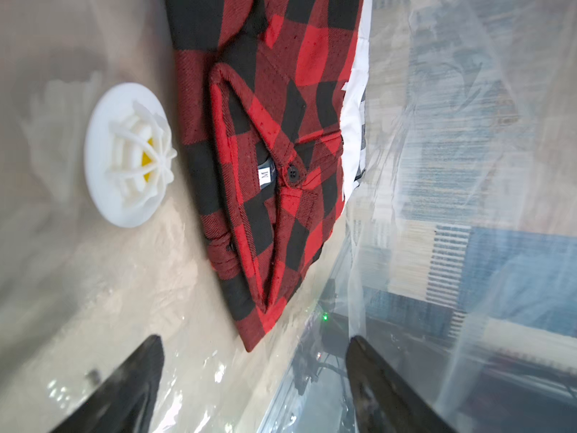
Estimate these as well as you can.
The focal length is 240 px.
pixel (x=279, y=88) further than 20in from cam
Return a boolean.
=> false
Please compare pixel (x=284, y=384) and pixel (x=232, y=44) and say which is nearer to the camera.
=> pixel (x=232, y=44)
Say the depth of pixel (x=415, y=275).
=> 25.2in
So how far away from us is pixel (x=322, y=140) in this picture?
=> 9.2in
Let me check the distance from pixel (x=415, y=275) to pixel (x=279, y=88).
=> 24.2in
Could you estimate how far pixel (x=233, y=134) is from the camera?
=> 5.2in
What's the distance from my viewpoint to pixel (x=157, y=409)?
=> 5.1in
